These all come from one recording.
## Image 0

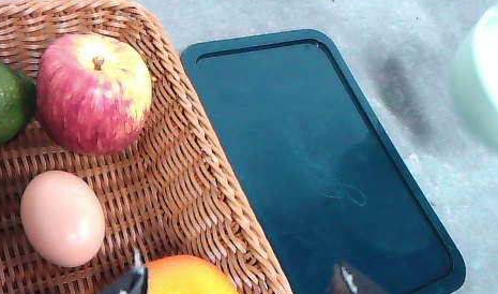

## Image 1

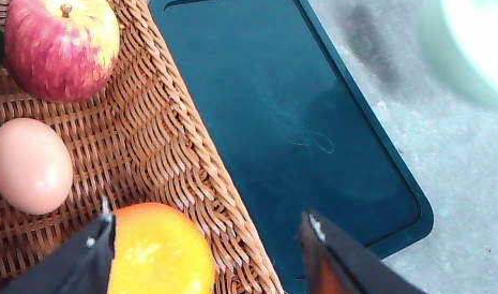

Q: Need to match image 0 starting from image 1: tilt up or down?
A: up
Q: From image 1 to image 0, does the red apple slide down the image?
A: yes
